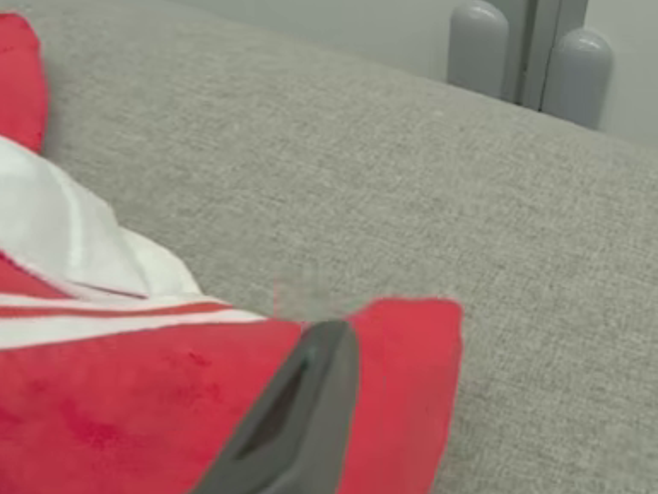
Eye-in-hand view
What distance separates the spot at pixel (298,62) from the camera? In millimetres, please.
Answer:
311 mm
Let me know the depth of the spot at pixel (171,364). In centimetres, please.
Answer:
14.1 cm
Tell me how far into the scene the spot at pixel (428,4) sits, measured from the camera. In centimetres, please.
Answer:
57.2 cm
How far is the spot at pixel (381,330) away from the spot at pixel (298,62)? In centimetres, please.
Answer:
17.0 cm
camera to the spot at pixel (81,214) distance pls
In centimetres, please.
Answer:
19.9 cm
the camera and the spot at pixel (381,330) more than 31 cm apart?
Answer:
no
